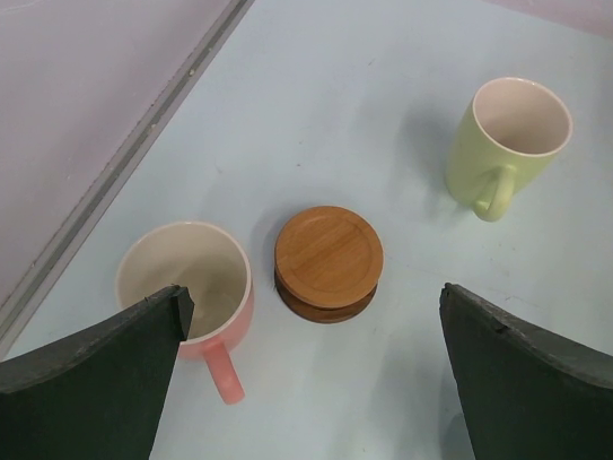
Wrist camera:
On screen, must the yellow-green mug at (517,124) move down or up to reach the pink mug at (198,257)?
Down
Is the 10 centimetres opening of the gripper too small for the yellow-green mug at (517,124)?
No
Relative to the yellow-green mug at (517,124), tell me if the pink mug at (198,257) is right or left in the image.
Left
